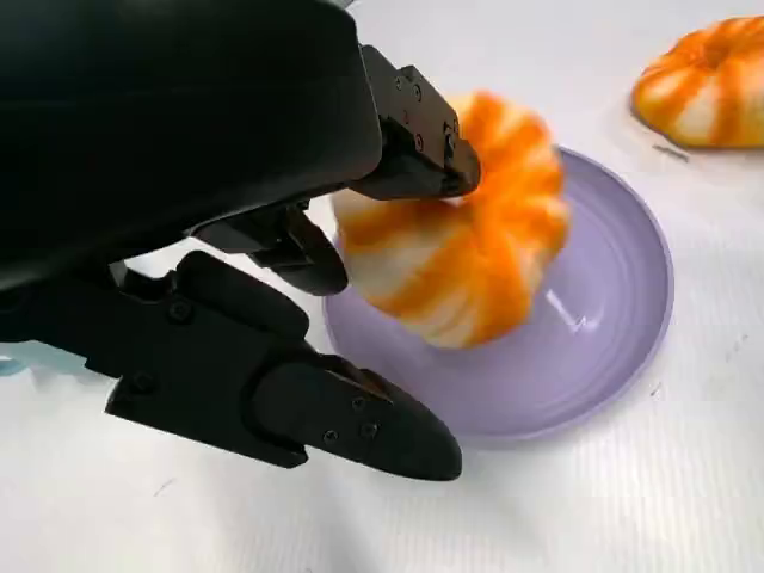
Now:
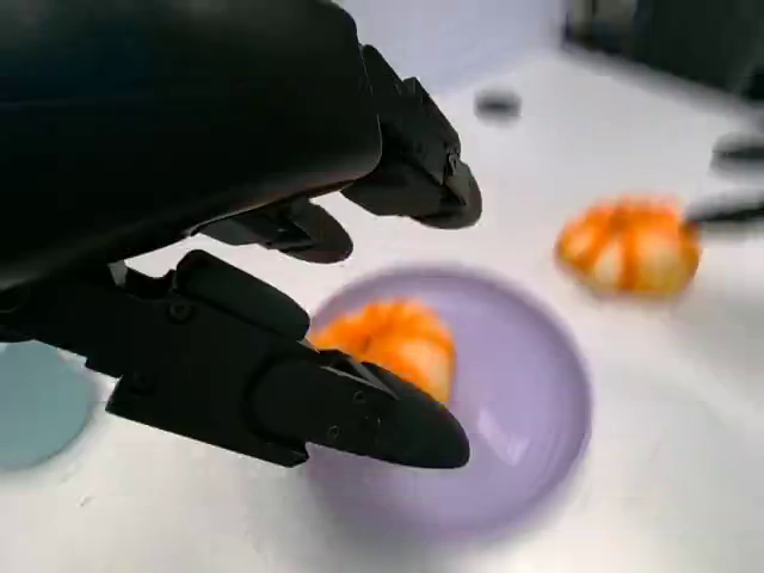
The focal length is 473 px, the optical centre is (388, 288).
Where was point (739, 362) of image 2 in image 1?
out of view
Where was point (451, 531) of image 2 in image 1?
[509, 430]
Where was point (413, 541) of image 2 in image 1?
[471, 438]
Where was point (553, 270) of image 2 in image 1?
[627, 122]
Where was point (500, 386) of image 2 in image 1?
[563, 271]
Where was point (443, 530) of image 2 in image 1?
[501, 429]
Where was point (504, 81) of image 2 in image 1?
out of view
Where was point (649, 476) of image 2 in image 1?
[739, 362]
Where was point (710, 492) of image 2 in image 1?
out of view
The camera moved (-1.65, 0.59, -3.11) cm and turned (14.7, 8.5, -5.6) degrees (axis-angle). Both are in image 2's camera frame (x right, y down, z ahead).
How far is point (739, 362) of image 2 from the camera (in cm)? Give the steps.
In image 1: out of view, so can't triangulate
Estimated depth ≈ 33.5 cm
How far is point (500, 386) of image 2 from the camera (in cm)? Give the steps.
In image 1: (563, 271)
Lens distortion: small
With the camera's turn undone = (563, 271) rotated by (-14.7, -8.5, 5.6) degrees = (485, 406)
Parallax in y = 406 − 386 = 20 px
Pixels from centre = 406 − 288 = 118 px
Depth = (focal length × move down − pixels from centre × move ahead) / parallax = (473 × 0.59 − 118 × (-3.11)) / 20 = (279.07 − (-366.98)) / 20 = 646.05 / 20 = 32.3 cm
